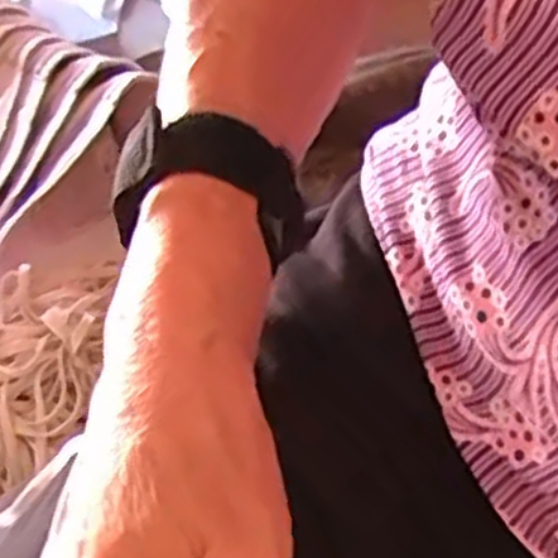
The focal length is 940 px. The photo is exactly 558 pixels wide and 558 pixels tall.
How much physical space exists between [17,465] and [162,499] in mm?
475

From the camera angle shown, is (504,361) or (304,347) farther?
(304,347)

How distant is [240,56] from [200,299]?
84 millimetres

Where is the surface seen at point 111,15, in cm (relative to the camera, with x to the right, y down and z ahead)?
(-18.2, -28.4, 102.5)

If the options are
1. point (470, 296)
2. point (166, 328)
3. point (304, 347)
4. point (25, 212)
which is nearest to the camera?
point (166, 328)

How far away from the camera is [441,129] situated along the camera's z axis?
1.140 feet

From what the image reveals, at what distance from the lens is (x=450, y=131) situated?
344mm

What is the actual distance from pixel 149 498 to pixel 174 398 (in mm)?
27

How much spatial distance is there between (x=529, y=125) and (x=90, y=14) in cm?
81.9

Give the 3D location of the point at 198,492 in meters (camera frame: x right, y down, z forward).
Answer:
(-0.020, 0.052, 0.226)

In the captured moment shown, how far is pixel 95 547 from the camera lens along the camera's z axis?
223 mm

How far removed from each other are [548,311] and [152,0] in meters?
0.843

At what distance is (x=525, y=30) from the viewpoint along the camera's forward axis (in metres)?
0.275

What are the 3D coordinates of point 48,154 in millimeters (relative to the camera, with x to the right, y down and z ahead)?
(-189, -102, 764)

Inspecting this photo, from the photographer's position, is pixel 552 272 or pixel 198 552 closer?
pixel 198 552

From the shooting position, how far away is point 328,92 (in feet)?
1.076

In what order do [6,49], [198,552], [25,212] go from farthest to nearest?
[6,49]
[25,212]
[198,552]

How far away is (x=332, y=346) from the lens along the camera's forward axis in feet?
1.160

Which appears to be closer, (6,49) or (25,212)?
(25,212)

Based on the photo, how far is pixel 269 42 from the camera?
29.7cm

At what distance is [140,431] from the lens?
0.233 metres

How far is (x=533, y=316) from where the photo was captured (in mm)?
291

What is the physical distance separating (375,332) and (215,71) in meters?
0.121
